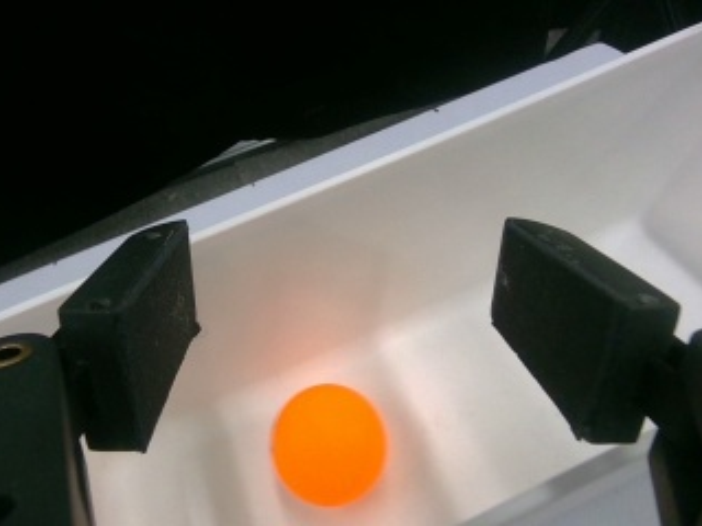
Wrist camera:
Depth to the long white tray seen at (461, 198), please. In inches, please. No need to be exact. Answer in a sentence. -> The distance between the lens and the long white tray seen at (461, 198) is 7in.
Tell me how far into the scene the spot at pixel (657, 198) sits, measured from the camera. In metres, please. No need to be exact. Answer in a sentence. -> Measured from the camera, the spot at pixel (657, 198) is 0.22m away.
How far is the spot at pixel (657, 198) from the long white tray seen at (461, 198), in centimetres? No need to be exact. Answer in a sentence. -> Measured point to point, the spot at pixel (657, 198) and the long white tray seen at (461, 198) are 10cm apart.
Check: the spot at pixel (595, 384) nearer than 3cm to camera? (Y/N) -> N
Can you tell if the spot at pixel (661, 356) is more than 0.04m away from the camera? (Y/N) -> Y
